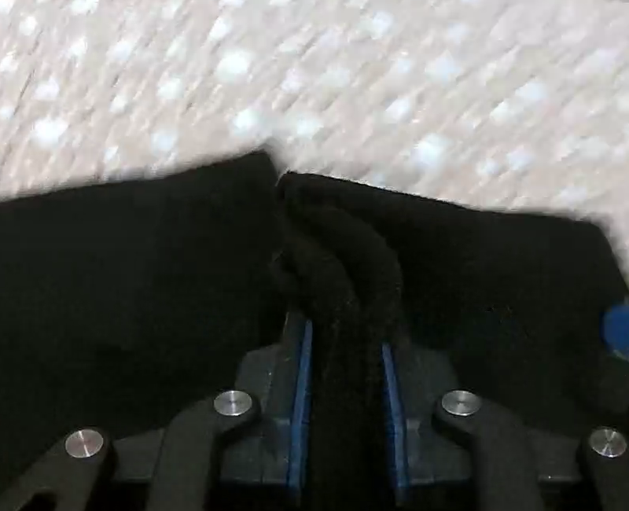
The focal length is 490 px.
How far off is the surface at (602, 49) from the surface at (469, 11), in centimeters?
11.7 centimeters
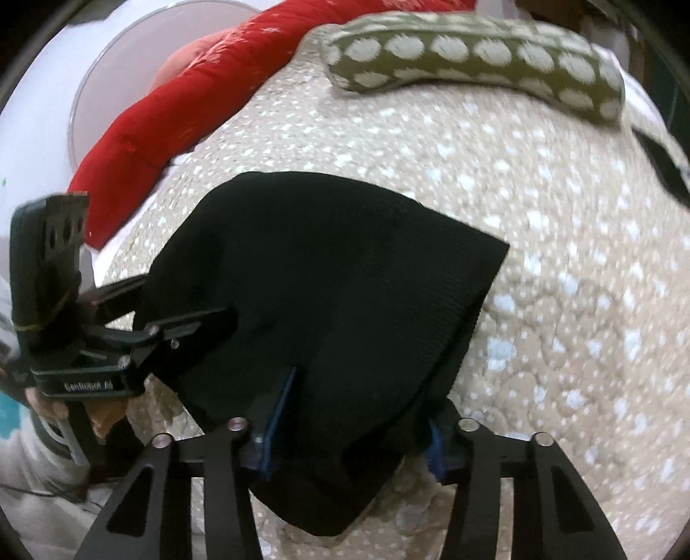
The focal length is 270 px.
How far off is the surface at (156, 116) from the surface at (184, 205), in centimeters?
24.3 centimeters
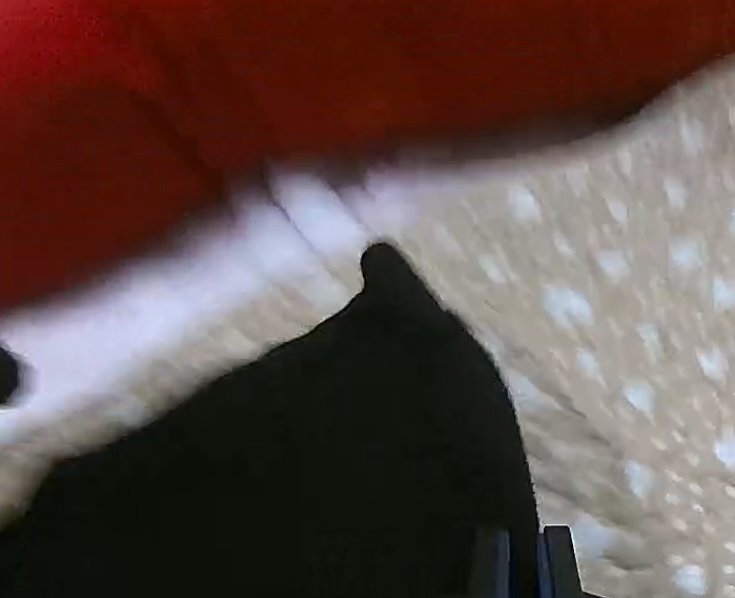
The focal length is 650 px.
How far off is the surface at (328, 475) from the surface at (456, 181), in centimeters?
15.1 centimeters
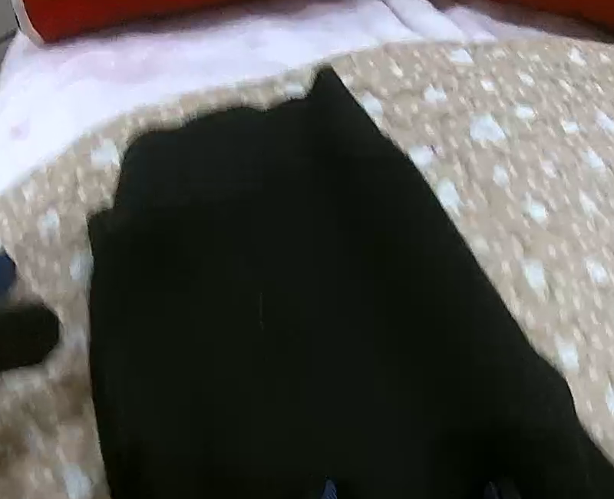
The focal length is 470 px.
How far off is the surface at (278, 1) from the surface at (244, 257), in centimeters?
24.8 centimeters
